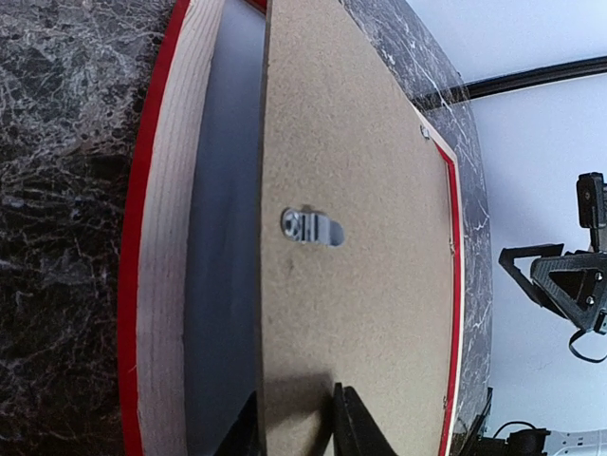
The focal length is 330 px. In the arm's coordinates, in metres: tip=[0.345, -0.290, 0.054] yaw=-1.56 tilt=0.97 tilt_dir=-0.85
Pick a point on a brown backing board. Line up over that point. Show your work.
Brown backing board: at (355, 313)
Spot straight below the gripper: (303, 401)
Gap right in the image ~ 0.027 m
Gap up in the image ~ 0.027 m
Image right, in the arm's axes = (cos(yaw), sin(yaw)) = (cos(-1.56), sin(-1.56)) = (0.011, -1.000)
Image up, in the arm's axes = (-sin(yaw), cos(yaw)) = (1.000, 0.011)
Move = gap right * image right + gap up * image up = 0.027 * (0.011, -1.000) + 0.027 * (1.000, 0.011) = (0.027, -0.027) m
Goal = tip + move = (0.345, -0.290) + (0.027, -0.027) = (0.372, -0.317) m
Distance to move = sqrt(0.027**2 + (-0.027)**2) = 0.038 m
Lined up before moving (within 0.02 m)? 0.038 >= 0.02, so no
